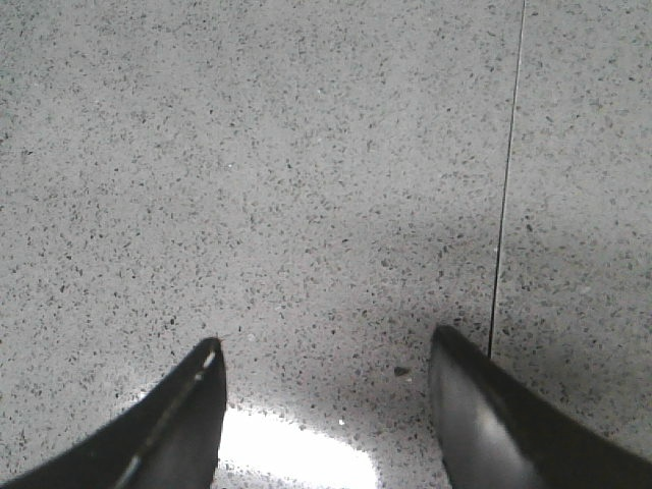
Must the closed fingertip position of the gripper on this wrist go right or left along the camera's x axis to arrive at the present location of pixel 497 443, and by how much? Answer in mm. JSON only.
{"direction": "right", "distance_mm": 23}

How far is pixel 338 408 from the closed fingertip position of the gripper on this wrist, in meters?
0.146

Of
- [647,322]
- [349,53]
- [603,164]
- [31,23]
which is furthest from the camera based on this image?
[31,23]

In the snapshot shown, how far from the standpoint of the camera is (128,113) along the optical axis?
1.016 ft

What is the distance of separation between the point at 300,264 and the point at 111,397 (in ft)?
0.398

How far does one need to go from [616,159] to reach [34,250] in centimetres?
32.7

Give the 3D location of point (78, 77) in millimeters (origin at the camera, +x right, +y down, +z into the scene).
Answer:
(-155, -98, 321)

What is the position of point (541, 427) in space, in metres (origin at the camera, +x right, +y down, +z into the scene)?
(0.032, 0.028, 0.074)

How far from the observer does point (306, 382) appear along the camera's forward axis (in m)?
0.256

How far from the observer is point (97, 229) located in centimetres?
29.2

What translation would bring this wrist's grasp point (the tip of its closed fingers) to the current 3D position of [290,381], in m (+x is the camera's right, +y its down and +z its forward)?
(-0.019, 0.044, 0.141)

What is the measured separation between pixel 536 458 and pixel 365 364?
0.635 feet

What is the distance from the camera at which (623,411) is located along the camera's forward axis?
23.6 centimetres

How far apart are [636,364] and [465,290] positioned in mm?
84

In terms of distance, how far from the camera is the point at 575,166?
0.879ft

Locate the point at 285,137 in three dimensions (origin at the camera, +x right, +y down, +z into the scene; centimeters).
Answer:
(-2.2, -5.6, 29.3)

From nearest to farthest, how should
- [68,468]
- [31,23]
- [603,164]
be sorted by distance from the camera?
[68,468] < [603,164] < [31,23]

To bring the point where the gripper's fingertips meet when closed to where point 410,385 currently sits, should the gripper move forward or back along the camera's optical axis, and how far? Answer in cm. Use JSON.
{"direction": "forward", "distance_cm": 13.3}

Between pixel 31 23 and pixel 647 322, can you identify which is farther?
pixel 31 23

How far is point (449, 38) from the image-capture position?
0.972 ft

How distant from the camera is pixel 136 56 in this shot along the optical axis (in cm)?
32.0

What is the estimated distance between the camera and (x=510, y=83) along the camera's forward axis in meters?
0.284

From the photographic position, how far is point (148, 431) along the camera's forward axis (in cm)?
7.6

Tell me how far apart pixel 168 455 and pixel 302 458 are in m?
0.189

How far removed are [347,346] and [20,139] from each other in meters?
0.239

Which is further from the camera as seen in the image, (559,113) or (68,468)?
(559,113)

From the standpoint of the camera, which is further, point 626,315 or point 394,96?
point 394,96
